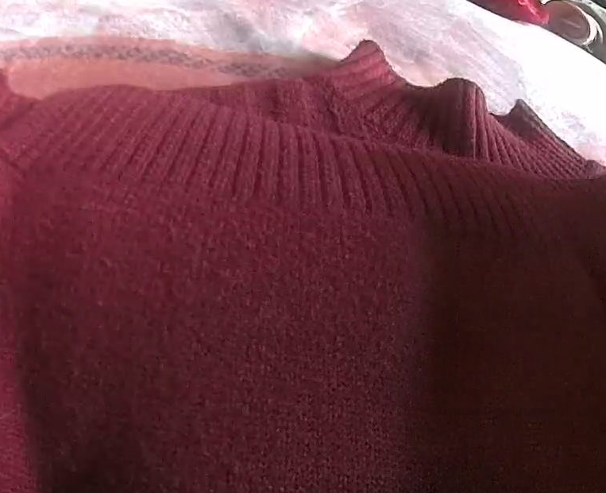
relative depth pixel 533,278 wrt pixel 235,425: 5 centimetres
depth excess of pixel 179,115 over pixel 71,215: 4 centimetres
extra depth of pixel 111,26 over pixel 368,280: 13 centimetres
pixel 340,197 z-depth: 15 centimetres
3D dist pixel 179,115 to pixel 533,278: 13 centimetres
